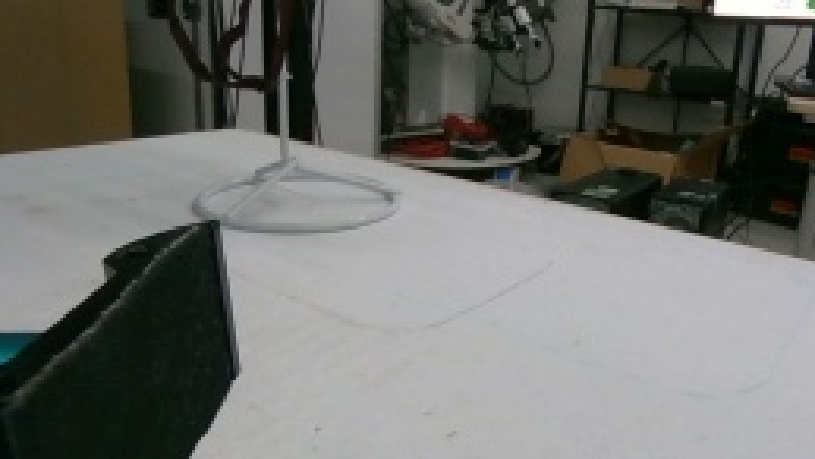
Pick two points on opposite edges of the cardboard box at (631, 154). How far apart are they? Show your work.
Physical size ≈ 62.1 cm
Edge pixels: (564, 154), (719, 154)
Size in the image = 719 - 564 = 155 px
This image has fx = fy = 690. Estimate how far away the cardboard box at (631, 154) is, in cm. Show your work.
Distance = focal length × physical size / size in the image = 690 × 62.1 / 155 = 276.4 cm
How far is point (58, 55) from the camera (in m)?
1.808
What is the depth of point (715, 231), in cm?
192.1
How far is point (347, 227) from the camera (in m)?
0.431
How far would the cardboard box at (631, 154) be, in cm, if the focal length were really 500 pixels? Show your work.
Distance = focal length × physical size / size in the image = 500 × 62.1 / 155 = 200.3 cm
